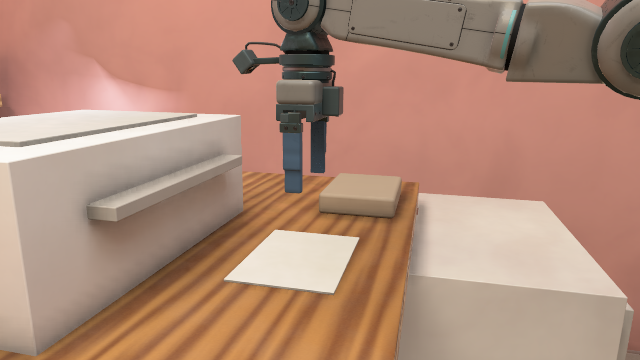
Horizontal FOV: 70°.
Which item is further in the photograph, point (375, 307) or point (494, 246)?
point (494, 246)

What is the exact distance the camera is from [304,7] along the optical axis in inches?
20.34

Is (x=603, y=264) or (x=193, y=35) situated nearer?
(x=603, y=264)

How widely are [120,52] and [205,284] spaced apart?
5.771 ft

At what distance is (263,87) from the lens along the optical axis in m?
1.930

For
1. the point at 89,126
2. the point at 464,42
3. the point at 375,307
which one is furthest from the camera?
the point at 89,126

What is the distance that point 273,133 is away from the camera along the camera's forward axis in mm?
1964

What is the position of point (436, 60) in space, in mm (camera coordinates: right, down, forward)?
(447, -459, 1742)

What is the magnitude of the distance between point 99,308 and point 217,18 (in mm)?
1601

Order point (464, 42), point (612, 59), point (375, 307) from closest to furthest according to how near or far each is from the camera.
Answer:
point (612, 59) → point (464, 42) → point (375, 307)

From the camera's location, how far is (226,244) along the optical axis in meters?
0.784

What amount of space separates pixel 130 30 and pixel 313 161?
5.646 ft

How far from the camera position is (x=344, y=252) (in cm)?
74.3

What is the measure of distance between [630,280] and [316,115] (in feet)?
5.783

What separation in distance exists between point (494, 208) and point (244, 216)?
2.269 ft

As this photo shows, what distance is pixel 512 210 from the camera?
121.1cm

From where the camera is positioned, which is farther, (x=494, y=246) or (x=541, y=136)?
(x=541, y=136)

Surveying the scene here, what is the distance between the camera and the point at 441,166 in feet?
5.985

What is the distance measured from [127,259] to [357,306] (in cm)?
31.0

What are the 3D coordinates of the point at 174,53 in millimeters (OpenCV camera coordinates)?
(-639, -556, 1993)

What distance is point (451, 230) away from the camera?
3.441 ft

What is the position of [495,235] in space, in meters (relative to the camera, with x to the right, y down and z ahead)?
(0.394, 0.125, 1.019)

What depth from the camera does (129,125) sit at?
684 millimetres
